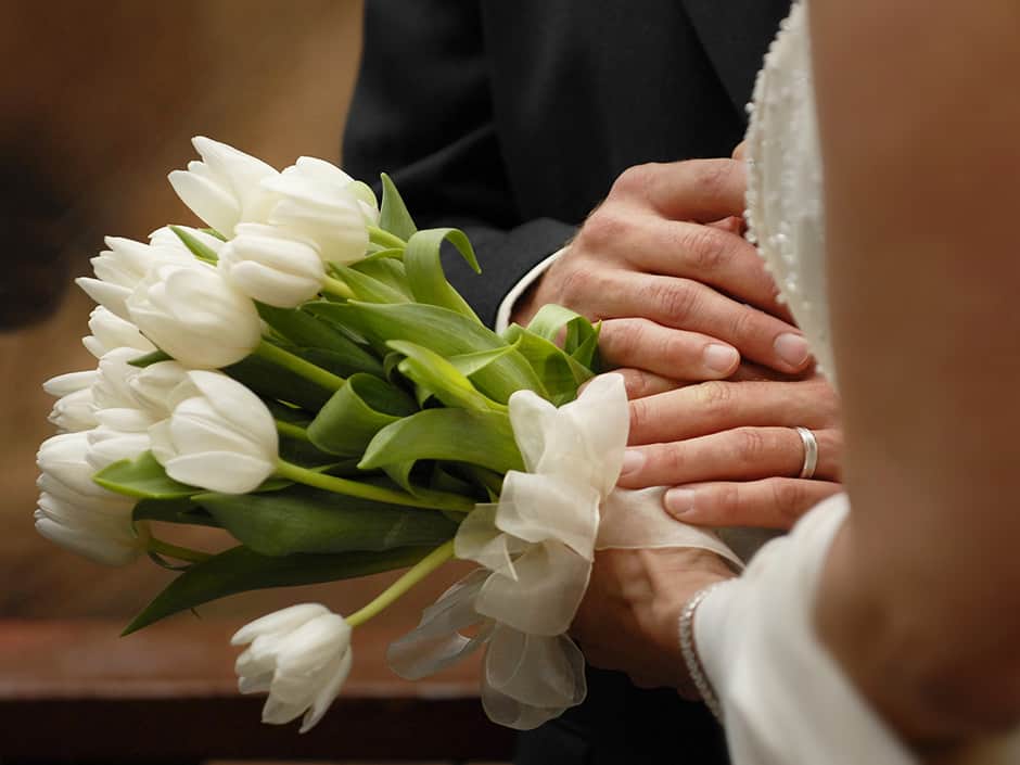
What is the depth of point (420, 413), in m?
1.24
